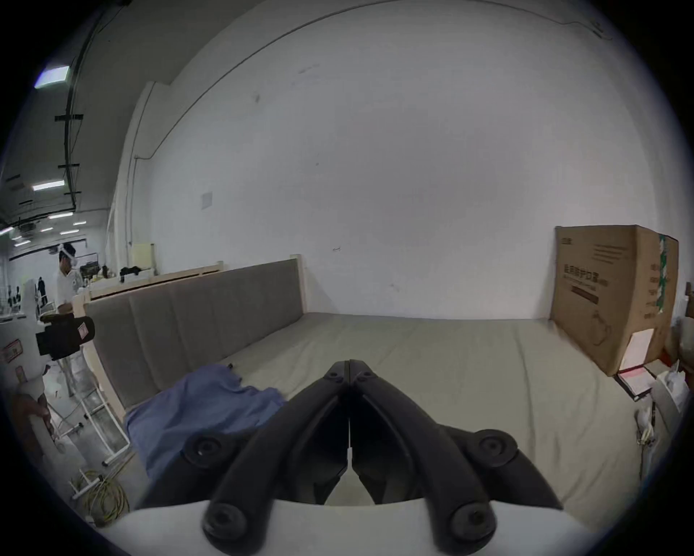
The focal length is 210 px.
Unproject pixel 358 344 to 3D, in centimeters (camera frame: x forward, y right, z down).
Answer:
(82.6, 4.7, 27.5)

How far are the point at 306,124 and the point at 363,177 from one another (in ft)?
1.97

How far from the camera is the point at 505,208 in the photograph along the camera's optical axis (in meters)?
0.79

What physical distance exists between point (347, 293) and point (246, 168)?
1.26 metres

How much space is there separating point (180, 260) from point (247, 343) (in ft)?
6.89

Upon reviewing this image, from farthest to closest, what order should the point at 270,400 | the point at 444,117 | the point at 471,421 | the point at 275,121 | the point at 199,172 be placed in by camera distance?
the point at 199,172, the point at 275,121, the point at 444,117, the point at 270,400, the point at 471,421

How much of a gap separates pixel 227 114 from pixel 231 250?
1424 millimetres

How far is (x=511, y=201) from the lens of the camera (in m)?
0.77

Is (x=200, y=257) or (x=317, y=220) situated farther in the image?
(x=200, y=257)

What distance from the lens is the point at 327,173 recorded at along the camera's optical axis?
3.689 feet

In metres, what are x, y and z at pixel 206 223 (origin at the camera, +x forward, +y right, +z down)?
(1.670, -1.385, -0.535)

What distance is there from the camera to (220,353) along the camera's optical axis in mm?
708

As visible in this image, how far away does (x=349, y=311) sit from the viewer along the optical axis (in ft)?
4.01

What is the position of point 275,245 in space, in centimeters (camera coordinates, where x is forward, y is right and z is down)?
(135.8, -49.2, -22.6)

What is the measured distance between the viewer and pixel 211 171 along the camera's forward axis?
1.55 m

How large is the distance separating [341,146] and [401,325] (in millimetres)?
1063

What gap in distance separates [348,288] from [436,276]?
1.632 ft

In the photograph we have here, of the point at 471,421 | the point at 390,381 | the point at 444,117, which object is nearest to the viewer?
the point at 471,421

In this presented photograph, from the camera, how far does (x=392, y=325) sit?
0.99 metres

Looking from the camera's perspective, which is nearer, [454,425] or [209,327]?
[454,425]

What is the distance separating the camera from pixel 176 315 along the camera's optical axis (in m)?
0.55

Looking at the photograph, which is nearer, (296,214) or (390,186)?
(390,186)

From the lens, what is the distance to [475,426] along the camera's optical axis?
330mm
